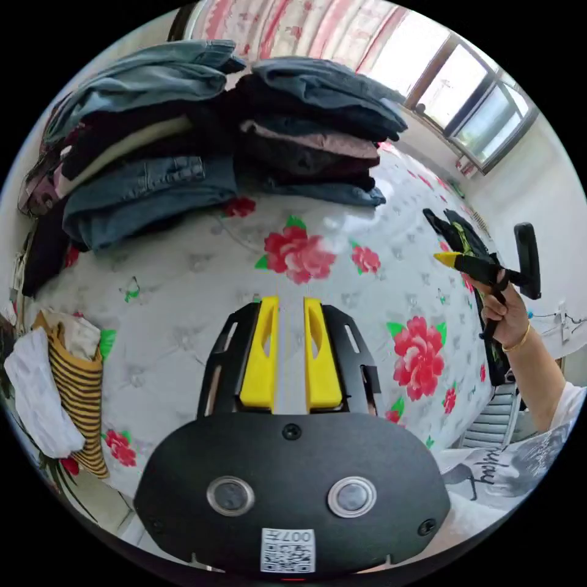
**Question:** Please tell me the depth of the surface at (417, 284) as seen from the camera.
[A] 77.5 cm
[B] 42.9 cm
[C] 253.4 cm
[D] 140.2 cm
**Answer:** B

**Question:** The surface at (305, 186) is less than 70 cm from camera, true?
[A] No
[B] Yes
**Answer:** B

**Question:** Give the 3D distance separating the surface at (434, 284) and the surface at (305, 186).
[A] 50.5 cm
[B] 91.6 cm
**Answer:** A

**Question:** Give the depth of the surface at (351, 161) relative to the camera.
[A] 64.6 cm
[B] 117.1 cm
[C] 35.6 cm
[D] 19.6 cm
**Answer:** C

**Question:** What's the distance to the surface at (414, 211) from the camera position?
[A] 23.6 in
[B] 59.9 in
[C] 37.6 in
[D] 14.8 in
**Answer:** A

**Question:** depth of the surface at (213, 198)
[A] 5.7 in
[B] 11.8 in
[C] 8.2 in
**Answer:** B

